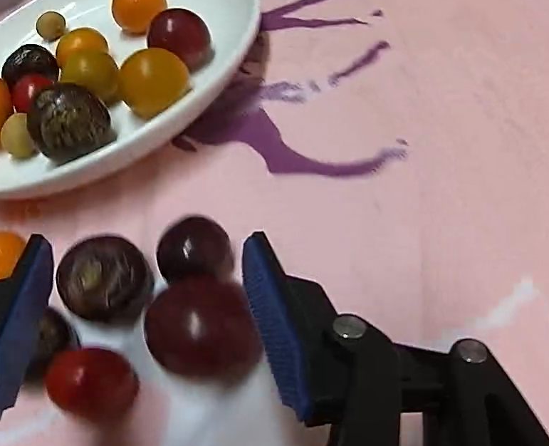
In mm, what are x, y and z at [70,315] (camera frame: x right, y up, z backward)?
(-88, -45, -179)

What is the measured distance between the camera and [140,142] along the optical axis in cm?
18.6

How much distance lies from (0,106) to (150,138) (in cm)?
11.4

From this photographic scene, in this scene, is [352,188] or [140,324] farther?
[352,188]

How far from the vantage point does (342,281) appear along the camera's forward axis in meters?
0.172

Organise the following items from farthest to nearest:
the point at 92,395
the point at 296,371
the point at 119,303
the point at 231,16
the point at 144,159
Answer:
1. the point at 231,16
2. the point at 144,159
3. the point at 119,303
4. the point at 92,395
5. the point at 296,371

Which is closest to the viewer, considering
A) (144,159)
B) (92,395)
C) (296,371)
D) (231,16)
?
(296,371)

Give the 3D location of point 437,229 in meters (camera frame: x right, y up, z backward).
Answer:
(0.069, -0.005, -0.175)

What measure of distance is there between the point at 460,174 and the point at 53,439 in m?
0.203

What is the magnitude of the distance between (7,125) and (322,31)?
202 millimetres

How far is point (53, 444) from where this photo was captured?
146 mm

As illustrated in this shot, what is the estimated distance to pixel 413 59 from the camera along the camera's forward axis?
22.9 centimetres

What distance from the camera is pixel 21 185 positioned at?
17.3 centimetres

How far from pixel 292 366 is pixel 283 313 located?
0.50 inches

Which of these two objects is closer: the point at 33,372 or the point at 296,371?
the point at 296,371

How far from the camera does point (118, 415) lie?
15.1 cm

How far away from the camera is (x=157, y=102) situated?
0.214 meters

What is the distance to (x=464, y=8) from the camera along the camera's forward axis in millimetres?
249

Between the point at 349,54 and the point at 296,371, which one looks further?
the point at 349,54

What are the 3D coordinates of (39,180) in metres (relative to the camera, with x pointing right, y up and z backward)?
(-0.103, 0.016, -0.173)

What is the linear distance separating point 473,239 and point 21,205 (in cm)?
23.0

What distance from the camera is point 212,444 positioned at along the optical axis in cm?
14.4
